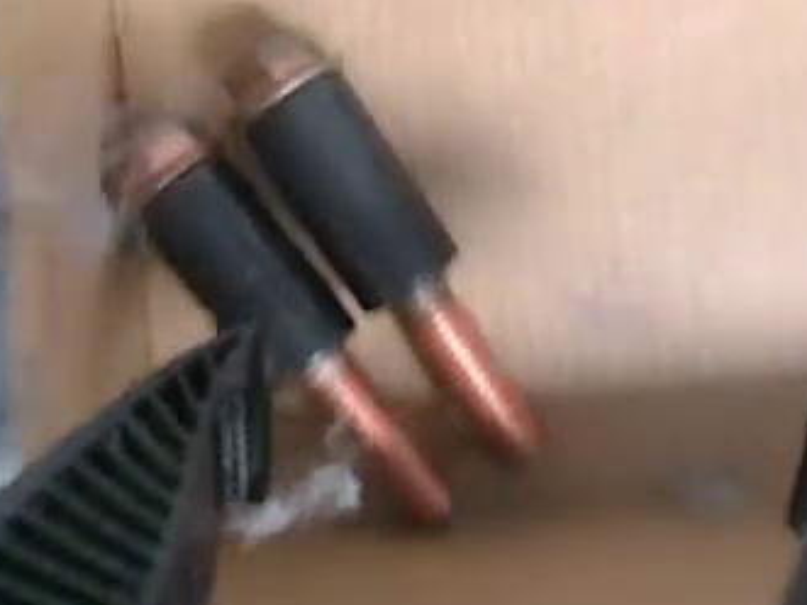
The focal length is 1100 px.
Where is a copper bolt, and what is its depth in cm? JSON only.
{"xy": [337, 379], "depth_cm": 16.4}
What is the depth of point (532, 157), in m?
0.174
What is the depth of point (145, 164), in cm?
16.1
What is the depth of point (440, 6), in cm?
17.6
